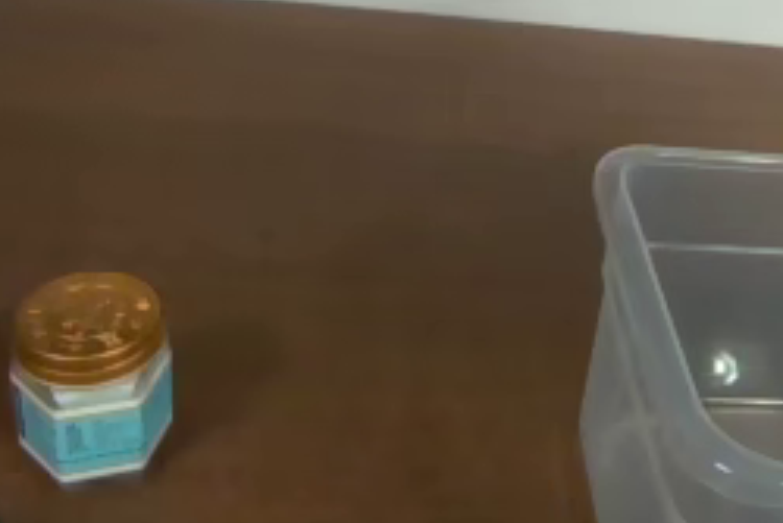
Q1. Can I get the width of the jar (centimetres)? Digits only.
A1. 4.2

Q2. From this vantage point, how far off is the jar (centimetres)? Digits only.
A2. 27.6

